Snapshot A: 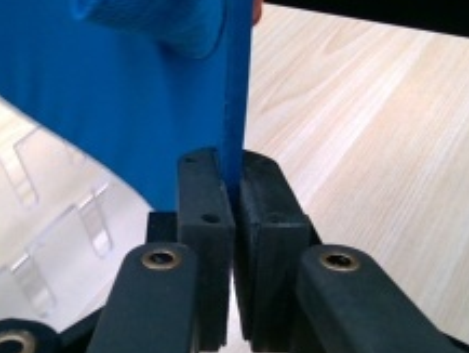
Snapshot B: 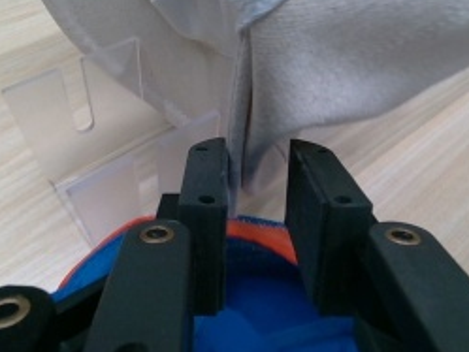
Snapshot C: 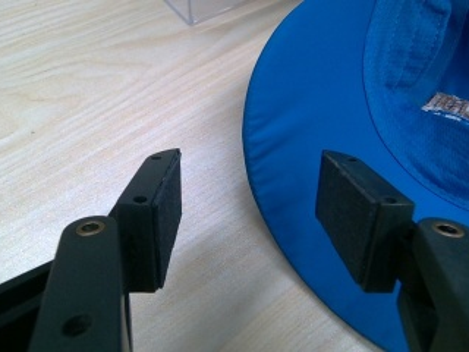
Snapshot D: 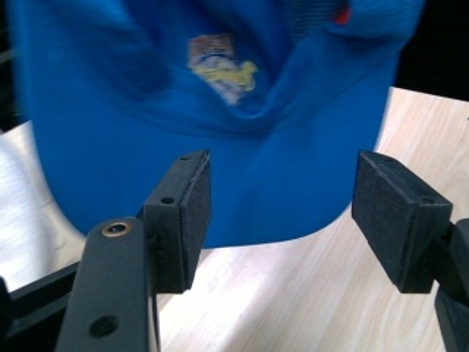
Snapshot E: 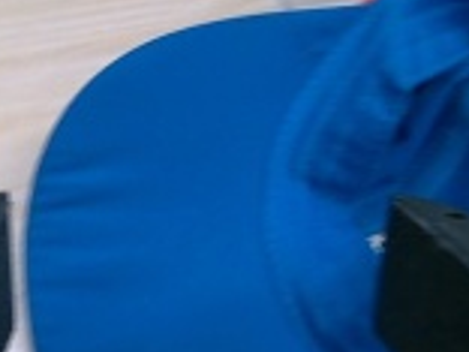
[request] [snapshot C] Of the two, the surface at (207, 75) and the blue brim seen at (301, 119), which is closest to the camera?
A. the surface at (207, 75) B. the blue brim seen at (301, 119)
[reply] B
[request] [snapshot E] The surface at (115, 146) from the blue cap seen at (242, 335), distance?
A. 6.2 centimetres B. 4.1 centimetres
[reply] A
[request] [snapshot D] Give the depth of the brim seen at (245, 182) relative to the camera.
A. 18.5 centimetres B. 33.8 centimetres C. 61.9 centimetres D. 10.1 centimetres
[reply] A
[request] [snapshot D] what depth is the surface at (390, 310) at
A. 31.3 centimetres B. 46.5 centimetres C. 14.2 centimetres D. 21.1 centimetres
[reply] D
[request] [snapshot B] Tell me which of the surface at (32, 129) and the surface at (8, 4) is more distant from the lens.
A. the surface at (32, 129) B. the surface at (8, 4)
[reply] B
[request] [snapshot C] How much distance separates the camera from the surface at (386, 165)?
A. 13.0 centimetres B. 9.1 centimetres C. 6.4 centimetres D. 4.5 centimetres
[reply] A
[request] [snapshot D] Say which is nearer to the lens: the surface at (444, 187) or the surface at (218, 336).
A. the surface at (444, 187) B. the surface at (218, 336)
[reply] B
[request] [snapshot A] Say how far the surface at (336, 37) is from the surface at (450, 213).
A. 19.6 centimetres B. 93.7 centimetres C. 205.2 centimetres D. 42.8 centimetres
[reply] A
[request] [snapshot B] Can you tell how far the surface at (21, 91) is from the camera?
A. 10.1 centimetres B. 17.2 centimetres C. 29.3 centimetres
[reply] B
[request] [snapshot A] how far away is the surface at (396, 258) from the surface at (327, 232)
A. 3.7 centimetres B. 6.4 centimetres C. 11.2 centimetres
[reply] A
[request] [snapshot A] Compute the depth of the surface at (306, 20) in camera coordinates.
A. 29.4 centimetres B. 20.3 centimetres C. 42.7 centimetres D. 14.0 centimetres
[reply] C
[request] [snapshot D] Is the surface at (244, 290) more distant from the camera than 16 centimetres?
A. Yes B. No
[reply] A
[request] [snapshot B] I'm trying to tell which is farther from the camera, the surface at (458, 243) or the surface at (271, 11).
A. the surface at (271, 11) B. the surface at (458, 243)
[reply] B
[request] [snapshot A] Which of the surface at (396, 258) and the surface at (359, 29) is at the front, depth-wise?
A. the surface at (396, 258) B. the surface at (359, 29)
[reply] A
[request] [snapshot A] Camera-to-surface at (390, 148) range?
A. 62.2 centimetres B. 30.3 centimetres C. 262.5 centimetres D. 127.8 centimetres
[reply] B
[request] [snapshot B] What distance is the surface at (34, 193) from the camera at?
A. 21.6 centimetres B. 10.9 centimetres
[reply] A
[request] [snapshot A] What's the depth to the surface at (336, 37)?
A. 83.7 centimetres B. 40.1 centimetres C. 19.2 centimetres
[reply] B
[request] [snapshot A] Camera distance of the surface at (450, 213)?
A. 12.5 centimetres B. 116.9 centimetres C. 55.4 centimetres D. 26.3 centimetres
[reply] D
